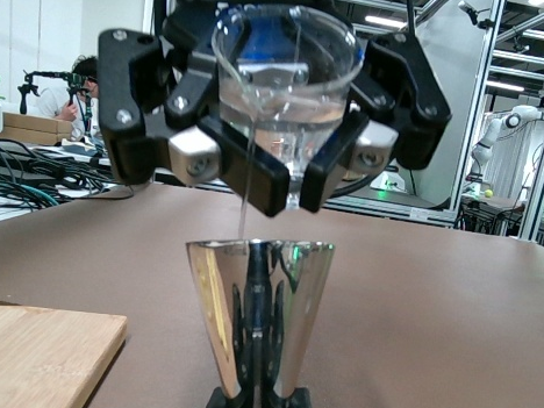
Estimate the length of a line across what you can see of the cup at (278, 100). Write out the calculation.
Real span: about 5.4 cm
Edges: (218, 79), (340, 123)
Apparent span = sqrt((340 - 218)^2 + (123 - 79)^2) = 130 px
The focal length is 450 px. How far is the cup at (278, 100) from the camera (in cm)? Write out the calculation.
Distance = focal length * real span / apparent span = 450 * 5.4 / 130 = 18.7 cm
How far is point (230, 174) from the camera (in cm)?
18.7
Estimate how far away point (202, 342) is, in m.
0.38
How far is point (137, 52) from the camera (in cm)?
19.9
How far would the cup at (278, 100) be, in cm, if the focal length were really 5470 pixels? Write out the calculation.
Distance = focal length * real span / apparent span = 5470 * 5.4 / 130 = 227.2 cm
